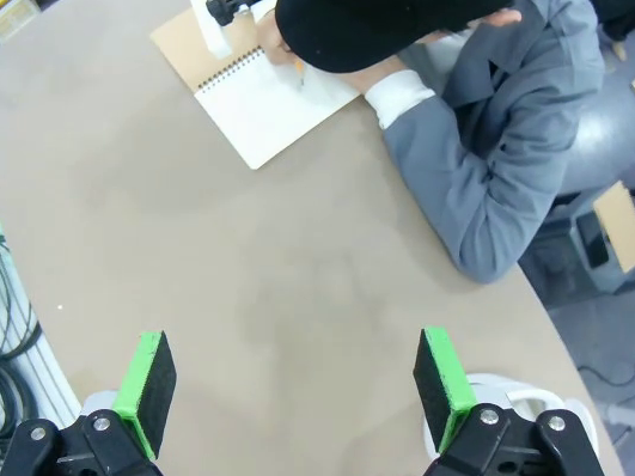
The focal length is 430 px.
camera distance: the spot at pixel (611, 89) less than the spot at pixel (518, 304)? Nope
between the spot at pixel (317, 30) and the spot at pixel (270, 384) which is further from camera The spot at pixel (270, 384)
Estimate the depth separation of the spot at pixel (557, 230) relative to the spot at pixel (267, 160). Roughly 53 cm
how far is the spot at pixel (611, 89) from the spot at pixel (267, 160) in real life Roughly 182 cm
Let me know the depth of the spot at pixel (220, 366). Roughly 51 cm
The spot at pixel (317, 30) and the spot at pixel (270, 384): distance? Roughly 40 cm
